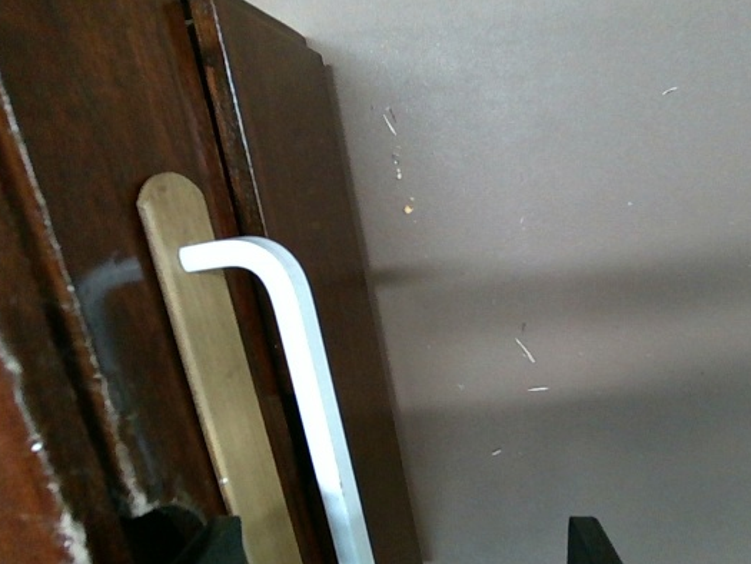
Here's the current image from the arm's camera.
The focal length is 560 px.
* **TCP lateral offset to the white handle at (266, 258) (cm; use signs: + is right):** -3.7
